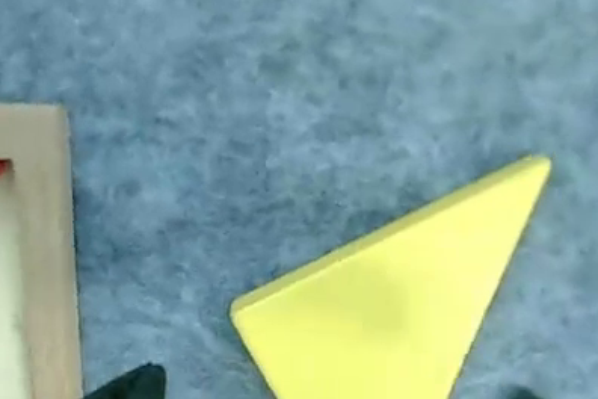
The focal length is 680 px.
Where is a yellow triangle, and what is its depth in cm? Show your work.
Pixel: (360, 339)
Endpoints: (279, 278), (462, 359)
Size in pixels = √((462 - 279)² + (359 - 278)²) = 200 px
True size ≈ 4.2 cm
Depth = focal length × true size / size in pixels = 680 × 4.2 / 200 = 14.3 cm
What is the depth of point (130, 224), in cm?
14.6
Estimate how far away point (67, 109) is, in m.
0.14
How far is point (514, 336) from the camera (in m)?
0.15
